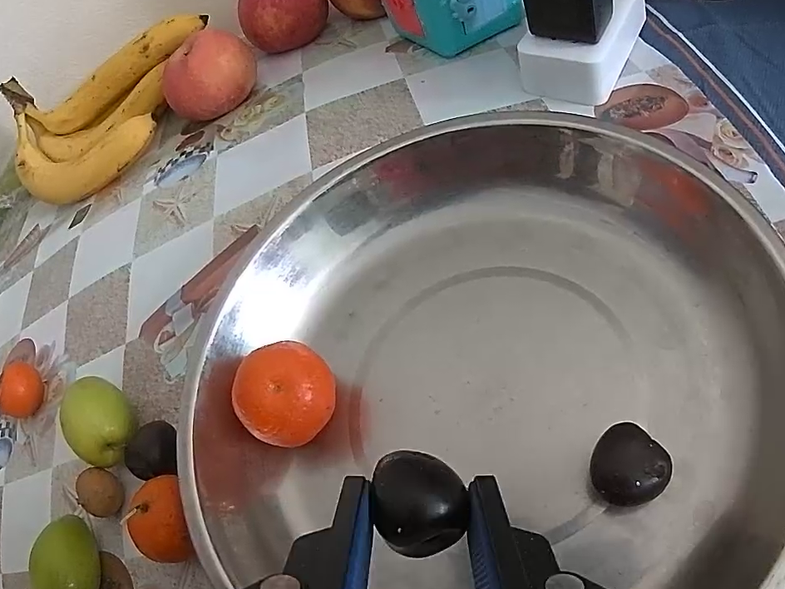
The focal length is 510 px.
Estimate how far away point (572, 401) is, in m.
0.178
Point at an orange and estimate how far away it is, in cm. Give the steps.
Pixel: (283, 391)
Edge pixels: (246, 356), (321, 430)
Size in the image = sqrt((321 - 246)^2 + (430 - 356)^2) = 105 px
Real size: about 3.9 cm
Distance from the camera = focal length * real size / size in the image = 510 * 3.9 / 105 = 18.9 cm
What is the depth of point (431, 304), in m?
0.211
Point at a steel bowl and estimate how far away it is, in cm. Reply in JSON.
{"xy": [501, 286], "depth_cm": 20.5}
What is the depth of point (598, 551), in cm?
15.4
